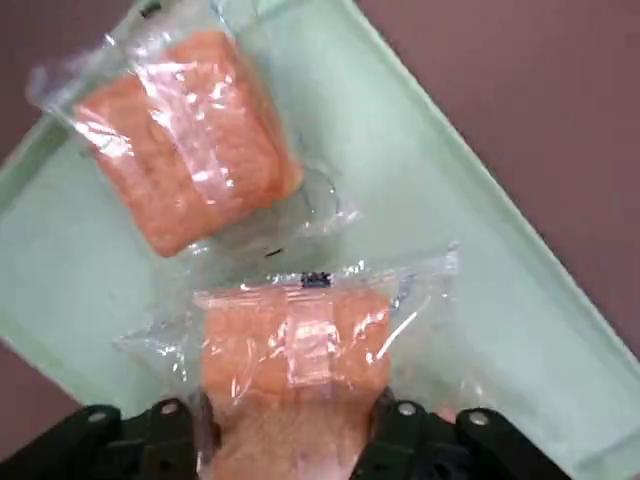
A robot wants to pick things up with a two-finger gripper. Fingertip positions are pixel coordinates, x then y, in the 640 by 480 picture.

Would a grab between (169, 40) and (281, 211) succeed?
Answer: Yes

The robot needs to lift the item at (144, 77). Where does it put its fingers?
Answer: [[167, 43], [261, 222]]

